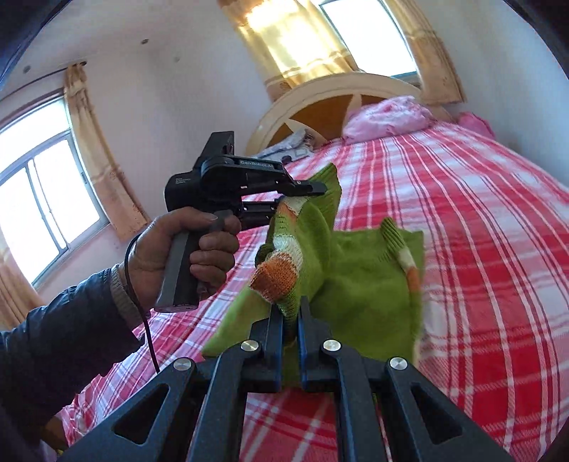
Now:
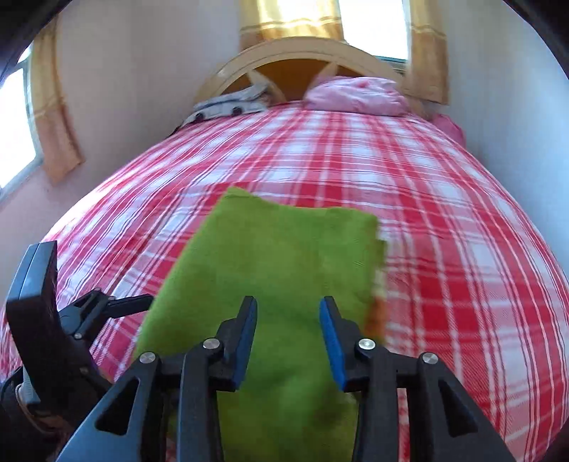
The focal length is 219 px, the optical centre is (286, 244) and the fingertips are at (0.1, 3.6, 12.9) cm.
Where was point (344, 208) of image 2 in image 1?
[389, 218]
